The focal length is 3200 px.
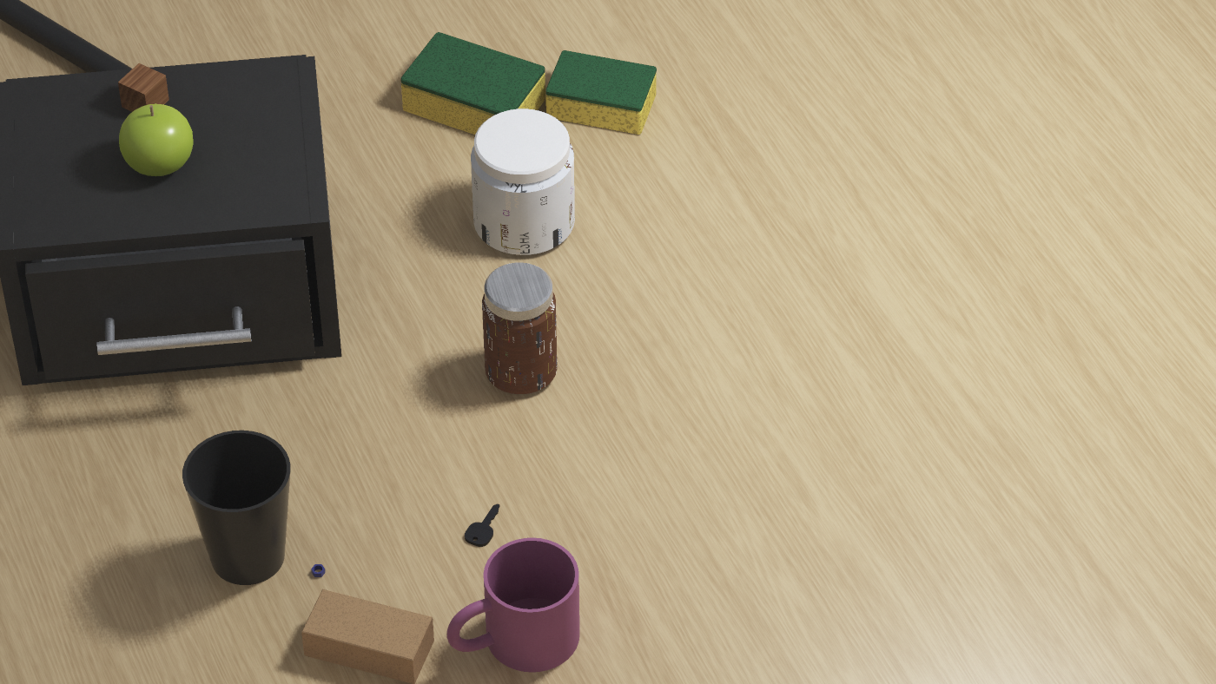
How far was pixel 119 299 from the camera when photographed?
2.628m

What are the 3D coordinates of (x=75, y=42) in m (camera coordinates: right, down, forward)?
(-0.493, -0.277, 2.963)

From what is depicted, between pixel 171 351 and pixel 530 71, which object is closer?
pixel 171 351

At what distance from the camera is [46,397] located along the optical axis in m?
2.696

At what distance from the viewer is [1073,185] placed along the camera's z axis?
286.7 cm

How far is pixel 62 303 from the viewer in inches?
103.26

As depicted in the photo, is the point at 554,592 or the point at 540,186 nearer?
the point at 554,592

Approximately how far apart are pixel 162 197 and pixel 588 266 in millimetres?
392

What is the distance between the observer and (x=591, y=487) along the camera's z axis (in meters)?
2.626

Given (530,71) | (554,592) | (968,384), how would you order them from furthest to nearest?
(530,71) > (968,384) > (554,592)

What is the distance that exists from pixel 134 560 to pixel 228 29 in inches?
25.34

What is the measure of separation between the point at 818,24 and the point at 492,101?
1.116 feet

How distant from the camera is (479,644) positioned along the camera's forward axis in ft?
8.165

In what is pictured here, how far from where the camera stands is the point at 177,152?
261.5 cm

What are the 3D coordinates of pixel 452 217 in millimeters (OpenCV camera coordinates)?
(-138, -111, 2841)

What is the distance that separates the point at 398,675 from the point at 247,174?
449 millimetres

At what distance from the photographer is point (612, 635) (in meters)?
2.522

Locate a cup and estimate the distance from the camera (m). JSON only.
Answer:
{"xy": [241, 503], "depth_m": 2.574}

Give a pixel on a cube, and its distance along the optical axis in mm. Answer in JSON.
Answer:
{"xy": [142, 88], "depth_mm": 2677}
